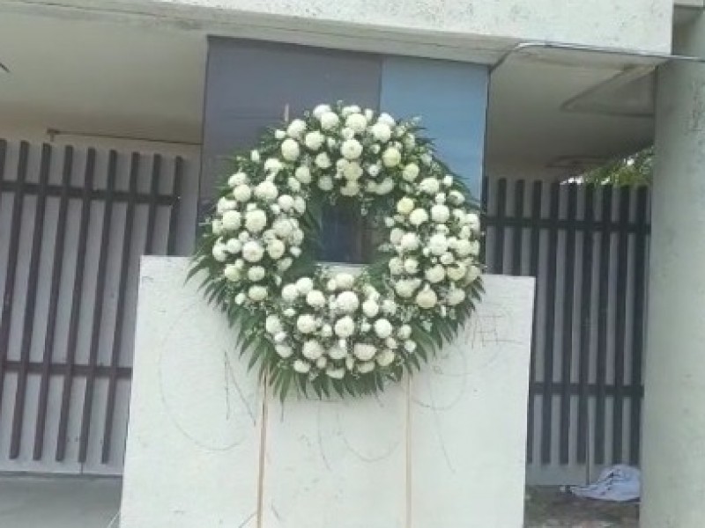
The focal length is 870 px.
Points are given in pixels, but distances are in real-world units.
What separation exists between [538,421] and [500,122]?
234cm

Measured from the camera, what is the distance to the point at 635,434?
6.80 m

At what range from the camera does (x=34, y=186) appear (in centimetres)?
640

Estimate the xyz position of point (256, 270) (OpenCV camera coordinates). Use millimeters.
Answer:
(-441, 30, 4008)

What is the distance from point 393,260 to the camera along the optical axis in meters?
4.16

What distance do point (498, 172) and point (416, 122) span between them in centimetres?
337

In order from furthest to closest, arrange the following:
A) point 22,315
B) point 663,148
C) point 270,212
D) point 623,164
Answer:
point 623,164, point 22,315, point 663,148, point 270,212

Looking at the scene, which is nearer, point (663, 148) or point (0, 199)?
point (663, 148)

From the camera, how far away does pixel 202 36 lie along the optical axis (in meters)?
4.38

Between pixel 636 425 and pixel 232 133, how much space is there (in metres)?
4.22

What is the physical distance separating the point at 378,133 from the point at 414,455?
1593 mm

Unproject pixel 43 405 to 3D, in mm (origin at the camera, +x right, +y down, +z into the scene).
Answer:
(-2231, 1022, 6273)

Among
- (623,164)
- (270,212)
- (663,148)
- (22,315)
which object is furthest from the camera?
(623,164)

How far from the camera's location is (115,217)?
6.49m

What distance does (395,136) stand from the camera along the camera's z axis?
424 centimetres

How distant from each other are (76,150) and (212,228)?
2.85 m

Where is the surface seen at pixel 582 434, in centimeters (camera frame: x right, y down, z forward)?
(180, 133, 678)

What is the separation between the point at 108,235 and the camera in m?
6.46

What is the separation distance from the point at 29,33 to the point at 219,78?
1.11 m

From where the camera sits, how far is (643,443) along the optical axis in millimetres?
5008

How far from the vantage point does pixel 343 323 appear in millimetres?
3951

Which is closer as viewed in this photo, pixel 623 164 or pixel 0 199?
pixel 0 199

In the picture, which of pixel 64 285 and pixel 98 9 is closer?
pixel 98 9
